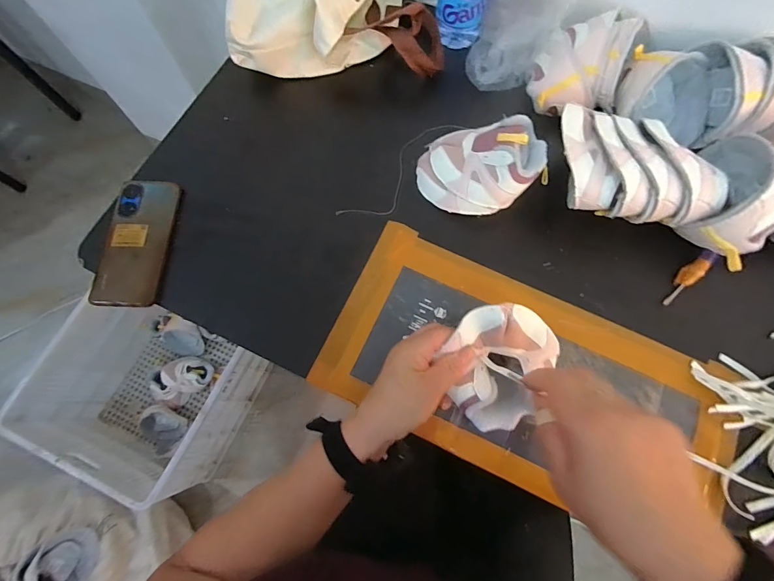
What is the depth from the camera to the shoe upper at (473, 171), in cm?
44.7
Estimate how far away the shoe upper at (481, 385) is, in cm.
36.6
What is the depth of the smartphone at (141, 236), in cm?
45.5
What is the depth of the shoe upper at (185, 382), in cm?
107.2
